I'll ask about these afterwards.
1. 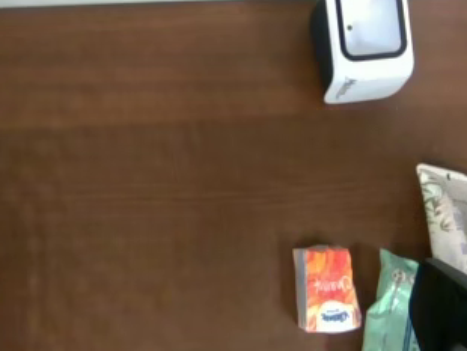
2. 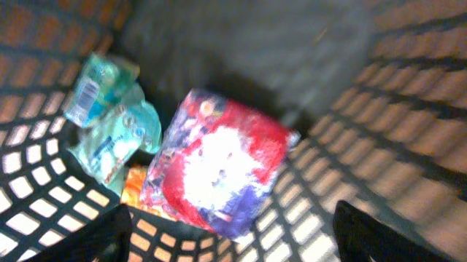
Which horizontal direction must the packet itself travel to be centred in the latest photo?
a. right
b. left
a
